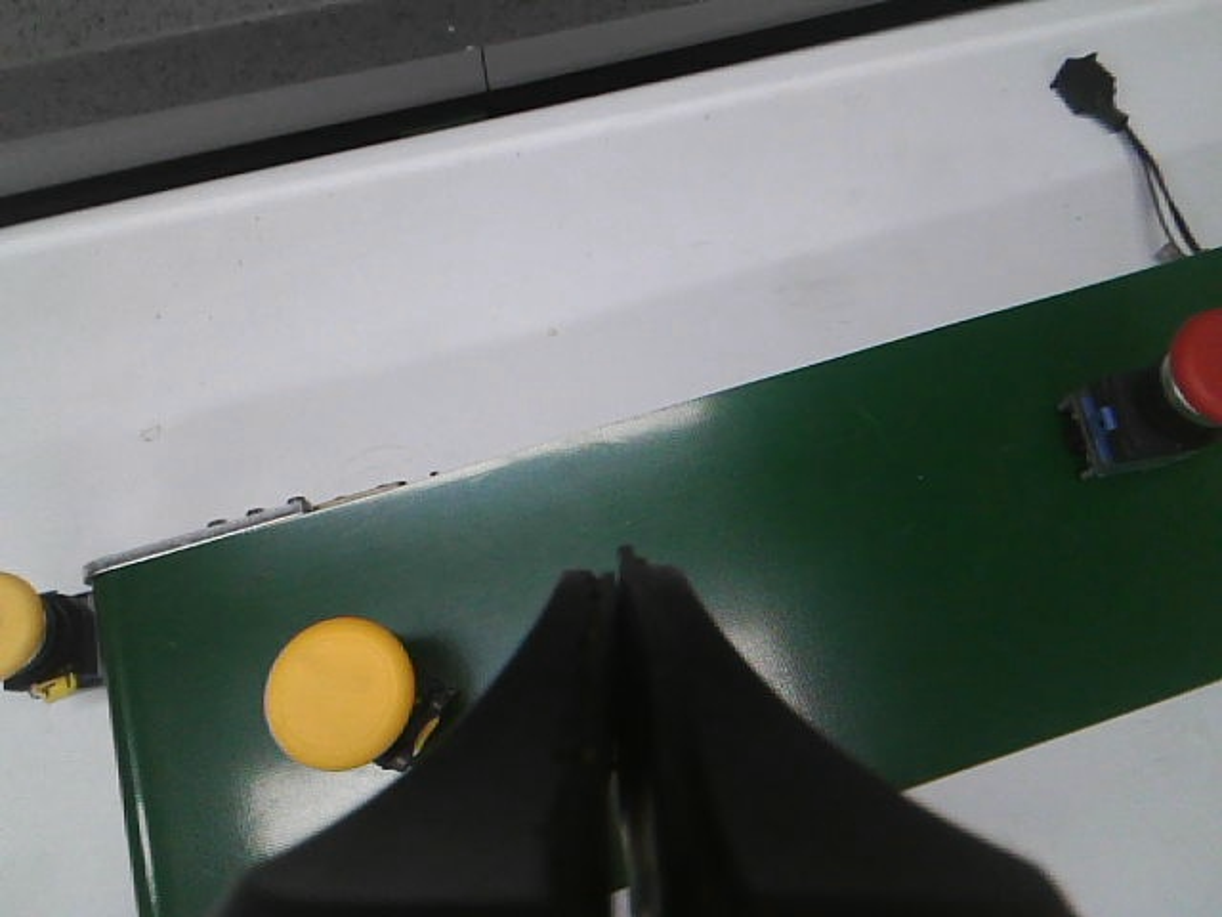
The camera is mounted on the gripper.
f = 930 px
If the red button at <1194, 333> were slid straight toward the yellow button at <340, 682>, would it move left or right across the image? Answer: left
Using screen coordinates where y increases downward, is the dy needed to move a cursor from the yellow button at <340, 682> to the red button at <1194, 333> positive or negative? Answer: negative
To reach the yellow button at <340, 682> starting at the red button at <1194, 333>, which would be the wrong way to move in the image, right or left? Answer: right
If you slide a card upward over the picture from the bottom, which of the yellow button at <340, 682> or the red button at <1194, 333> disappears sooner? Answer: the yellow button
